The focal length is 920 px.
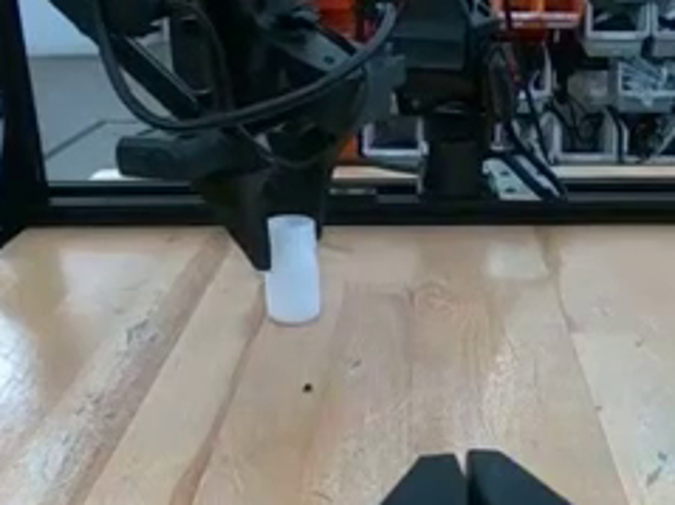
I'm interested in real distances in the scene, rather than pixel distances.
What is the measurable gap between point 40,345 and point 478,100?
374mm

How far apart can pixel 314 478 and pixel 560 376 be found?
0.16 metres

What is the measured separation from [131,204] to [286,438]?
0.39 metres

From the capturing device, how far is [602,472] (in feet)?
1.32

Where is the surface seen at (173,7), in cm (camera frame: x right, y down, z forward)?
(-7.7, -11.6, 45.2)

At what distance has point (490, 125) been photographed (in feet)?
2.41

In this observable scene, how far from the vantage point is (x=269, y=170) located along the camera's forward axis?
516 mm

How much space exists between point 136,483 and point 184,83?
21.3 centimetres

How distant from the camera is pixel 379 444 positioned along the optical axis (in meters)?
0.44

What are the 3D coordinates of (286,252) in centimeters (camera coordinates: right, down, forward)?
(-3.0, 0.1, 55.9)

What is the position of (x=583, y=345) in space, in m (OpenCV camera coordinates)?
(0.143, 0.055, 0.530)

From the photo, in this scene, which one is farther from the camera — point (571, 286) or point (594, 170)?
point (594, 170)

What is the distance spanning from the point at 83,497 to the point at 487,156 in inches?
18.32

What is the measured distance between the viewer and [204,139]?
1.548 ft

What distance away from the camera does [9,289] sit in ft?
2.13

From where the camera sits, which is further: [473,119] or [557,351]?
[473,119]

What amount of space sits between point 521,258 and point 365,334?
0.17m

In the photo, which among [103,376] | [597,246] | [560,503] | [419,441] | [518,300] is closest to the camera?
[560,503]

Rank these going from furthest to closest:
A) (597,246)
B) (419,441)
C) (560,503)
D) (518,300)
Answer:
(597,246) → (518,300) → (419,441) → (560,503)

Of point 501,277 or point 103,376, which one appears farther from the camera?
point 501,277

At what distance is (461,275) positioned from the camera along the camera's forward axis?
0.64m

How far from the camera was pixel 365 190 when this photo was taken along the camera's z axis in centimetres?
78.9

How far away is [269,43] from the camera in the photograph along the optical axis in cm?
48.7
